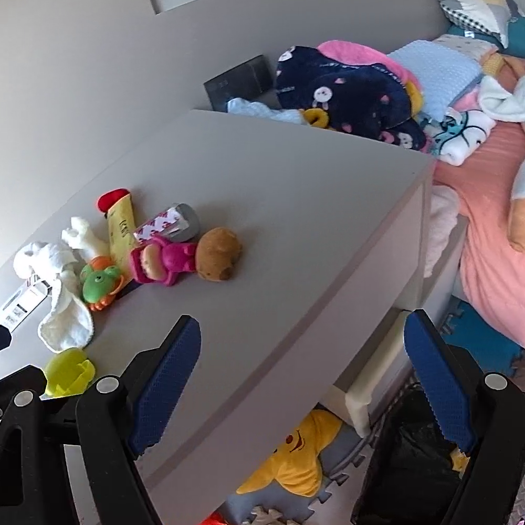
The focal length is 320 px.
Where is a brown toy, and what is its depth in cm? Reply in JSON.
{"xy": [219, 247], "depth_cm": 25.3}
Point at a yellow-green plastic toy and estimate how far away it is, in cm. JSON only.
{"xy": [70, 373], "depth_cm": 19.6}
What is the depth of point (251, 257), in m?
0.27
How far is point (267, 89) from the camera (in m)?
0.70
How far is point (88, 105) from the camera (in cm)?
43.3
